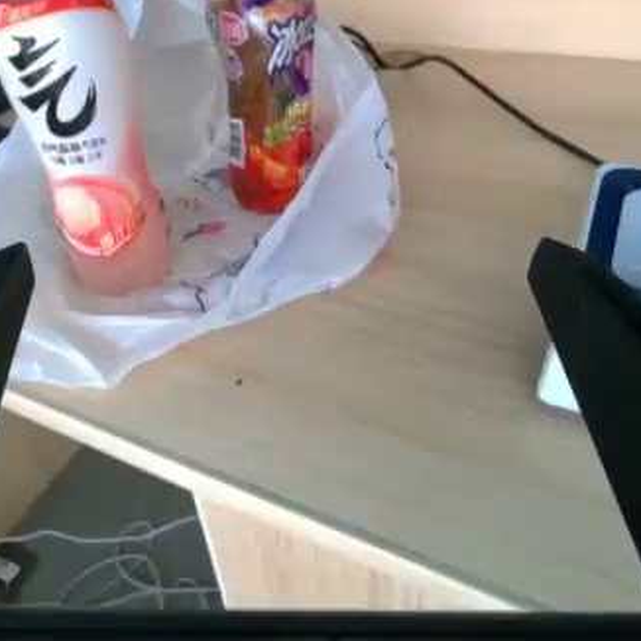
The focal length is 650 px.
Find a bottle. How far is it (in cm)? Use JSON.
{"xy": [59, 42], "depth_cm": 28.2}
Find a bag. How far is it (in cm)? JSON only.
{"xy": [252, 260], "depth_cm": 35.1}
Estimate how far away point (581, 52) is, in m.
0.56
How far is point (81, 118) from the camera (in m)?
0.30
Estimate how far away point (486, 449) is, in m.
0.29
